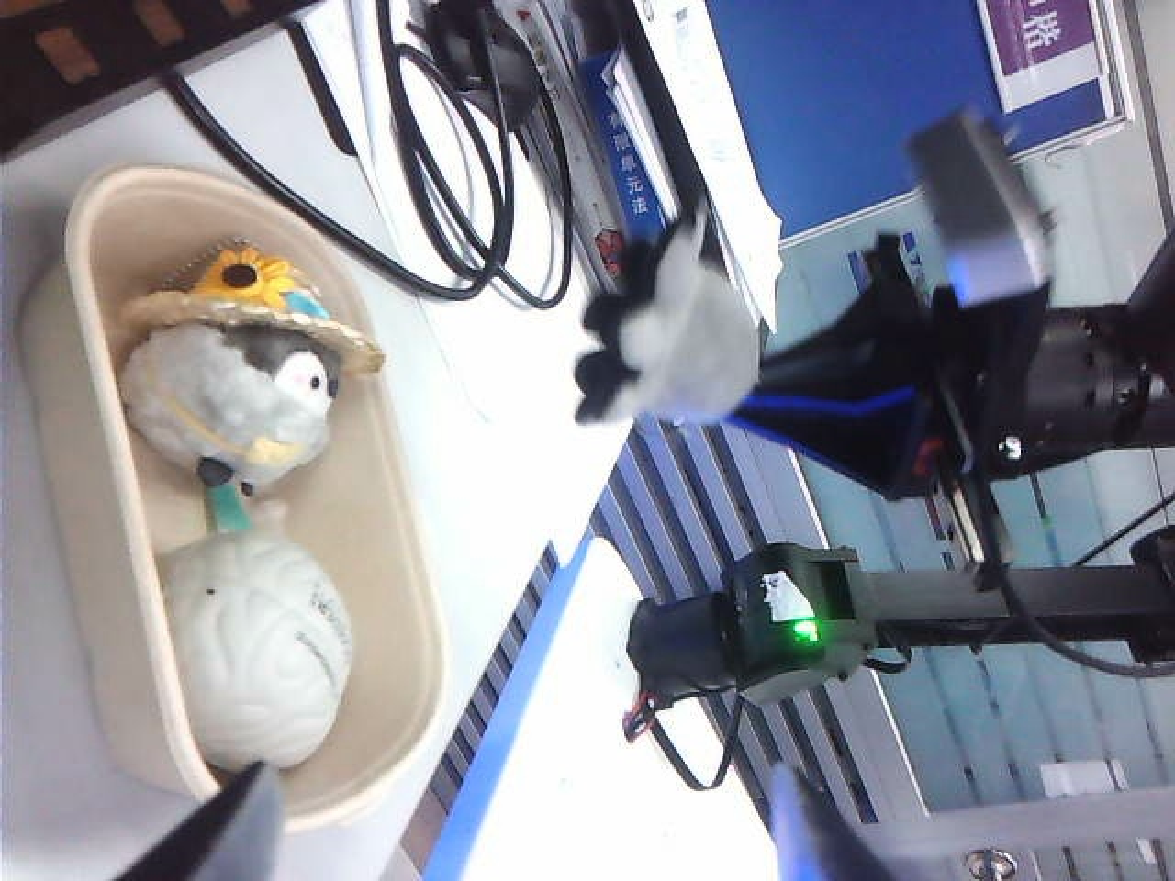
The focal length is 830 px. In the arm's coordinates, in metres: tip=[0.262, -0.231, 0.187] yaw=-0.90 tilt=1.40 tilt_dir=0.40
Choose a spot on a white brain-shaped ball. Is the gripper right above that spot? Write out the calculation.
White brain-shaped ball: pixel (254, 646)
Where the gripper would land: left of the image
Error right in the image: about 0.044 m
Error up in the image: about 0.071 m
Image right, in the arm's axes = (cos(yaw), sin(yaw)) = (cos(-0.90), sin(-0.90)) = (0.622, -0.783)
Image up, in the arm's axes = (-sin(yaw), cos(yaw)) = (0.783, 0.622)
Move = error right * image right + error up * image up = 0.044 * (0.622, -0.783) + 0.071 * (0.783, 0.622) = (0.083, 0.010) m
Goal = tip + move = (0.262, -0.231) + (0.083, 0.010) = (0.345, -0.221) m
Length of the move = sqrt(0.083^2 + 0.010^2) = 0.084 m
Lined up (within 0.02 m)? 0.084 >= 0.02, so no
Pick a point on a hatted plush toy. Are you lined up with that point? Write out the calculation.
Hatted plush toy: pixel (230, 377)
Where the gripper would land: left of the image
Error right in the image: about 0.004 m
Error up in the image: about 0.132 m
Image right, in the arm's axes = (cos(yaw), sin(yaw)) = (cos(-0.90), sin(-0.90)) = (0.622, -0.783)
Image up, in the arm's axes = (-sin(yaw), cos(yaw)) = (0.783, 0.622)
Move = error right * image right + error up * image up = 0.004 * (0.622, -0.783) + 0.132 * (0.783, 0.622) = (0.106, 0.079) m
Goal = tip + move = (0.262, -0.231) + (0.106, 0.079) = (0.368, -0.152) m
Length of the move = sqrt(0.106^2 + 0.079^2) = 0.132 m
Lined up (within 0.02 m)? 0.132 >= 0.02, so no
